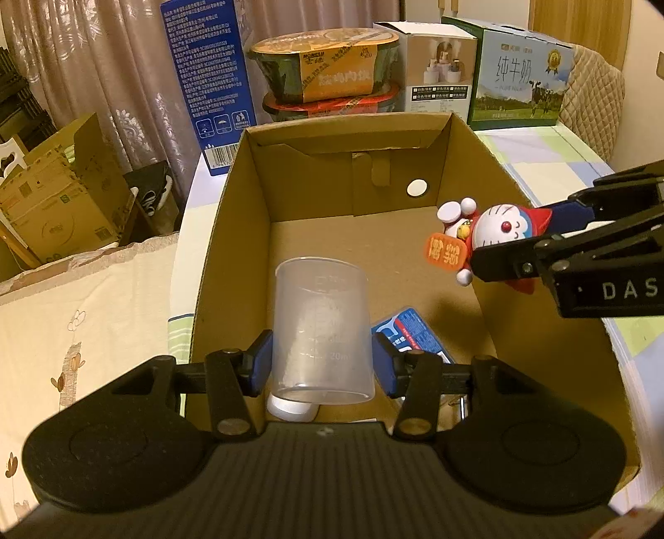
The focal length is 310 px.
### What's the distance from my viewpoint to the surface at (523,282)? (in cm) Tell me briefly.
It's 13.8cm away.

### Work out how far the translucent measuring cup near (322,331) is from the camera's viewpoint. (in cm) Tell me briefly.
Roughly 13.6cm from the viewpoint.

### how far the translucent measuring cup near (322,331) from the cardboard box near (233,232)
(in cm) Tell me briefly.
11.5cm

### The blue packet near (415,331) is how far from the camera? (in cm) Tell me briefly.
Roughly 23.3cm.

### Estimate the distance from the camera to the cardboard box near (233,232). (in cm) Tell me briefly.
Estimated at 21.6cm.

